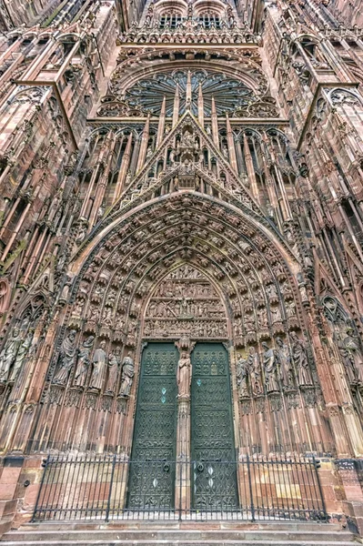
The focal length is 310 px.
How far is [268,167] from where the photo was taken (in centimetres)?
1005

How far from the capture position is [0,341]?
6.20 meters

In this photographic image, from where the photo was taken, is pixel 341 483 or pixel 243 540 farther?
pixel 341 483

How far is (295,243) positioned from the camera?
8062 millimetres

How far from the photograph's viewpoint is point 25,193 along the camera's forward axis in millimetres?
7266

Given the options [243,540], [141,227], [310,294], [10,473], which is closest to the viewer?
[243,540]

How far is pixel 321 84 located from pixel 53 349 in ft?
33.9

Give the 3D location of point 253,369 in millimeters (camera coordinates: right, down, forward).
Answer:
(1662, 2219, 7234)

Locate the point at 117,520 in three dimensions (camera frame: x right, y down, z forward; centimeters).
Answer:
(-108, 419, 531)

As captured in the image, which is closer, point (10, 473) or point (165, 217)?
point (10, 473)

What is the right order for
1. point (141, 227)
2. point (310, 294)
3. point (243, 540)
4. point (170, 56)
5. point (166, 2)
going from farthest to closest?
point (166, 2), point (170, 56), point (141, 227), point (310, 294), point (243, 540)

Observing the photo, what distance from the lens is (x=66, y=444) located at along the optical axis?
618 cm

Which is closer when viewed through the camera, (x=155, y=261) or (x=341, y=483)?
(x=341, y=483)

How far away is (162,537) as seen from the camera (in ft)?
14.8

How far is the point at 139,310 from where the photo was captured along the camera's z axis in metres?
8.62

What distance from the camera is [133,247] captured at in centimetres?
883

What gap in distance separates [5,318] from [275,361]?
19.1 ft

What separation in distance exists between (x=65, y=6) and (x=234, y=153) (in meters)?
13.1

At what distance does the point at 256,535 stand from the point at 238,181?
8.21 metres

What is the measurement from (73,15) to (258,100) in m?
9.94

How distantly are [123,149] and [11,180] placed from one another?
5.26m

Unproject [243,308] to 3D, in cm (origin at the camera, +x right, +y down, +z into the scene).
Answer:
(162, 94, 820)

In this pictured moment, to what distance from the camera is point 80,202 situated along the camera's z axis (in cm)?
934
